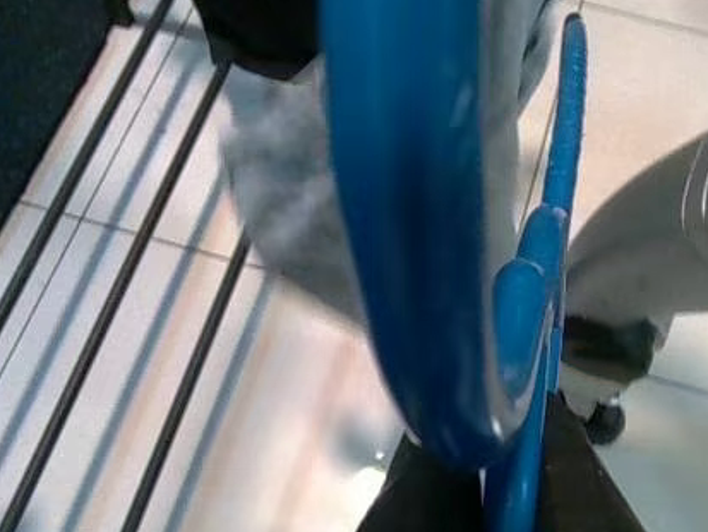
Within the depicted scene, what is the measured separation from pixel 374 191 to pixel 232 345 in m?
0.826

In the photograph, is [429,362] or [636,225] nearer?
[429,362]

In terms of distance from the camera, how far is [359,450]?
0.812m

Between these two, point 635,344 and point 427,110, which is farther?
point 635,344

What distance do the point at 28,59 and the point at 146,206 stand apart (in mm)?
273

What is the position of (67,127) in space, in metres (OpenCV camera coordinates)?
(-0.374, -0.180, 0.980)

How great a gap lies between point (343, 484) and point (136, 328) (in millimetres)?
316

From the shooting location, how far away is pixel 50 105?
98.4 cm

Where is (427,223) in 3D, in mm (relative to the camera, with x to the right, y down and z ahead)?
(7, -4, 66)

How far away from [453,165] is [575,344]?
0.476 meters

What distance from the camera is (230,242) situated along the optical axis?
91.4 cm

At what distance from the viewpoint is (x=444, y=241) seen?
66 millimetres

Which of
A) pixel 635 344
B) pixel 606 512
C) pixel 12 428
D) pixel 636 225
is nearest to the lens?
pixel 606 512

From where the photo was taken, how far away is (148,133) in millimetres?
986

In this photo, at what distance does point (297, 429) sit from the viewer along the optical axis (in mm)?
826

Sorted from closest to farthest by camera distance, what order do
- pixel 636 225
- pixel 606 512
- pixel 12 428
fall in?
pixel 606 512 < pixel 636 225 < pixel 12 428

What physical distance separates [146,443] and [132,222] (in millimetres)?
288

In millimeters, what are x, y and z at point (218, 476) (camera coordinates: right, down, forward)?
(-155, 244, 808)

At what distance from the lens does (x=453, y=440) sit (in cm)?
6.5

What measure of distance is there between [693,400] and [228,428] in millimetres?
566

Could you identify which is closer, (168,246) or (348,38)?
(348,38)

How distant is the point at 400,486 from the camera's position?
0.068m

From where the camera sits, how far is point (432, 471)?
2.69 inches
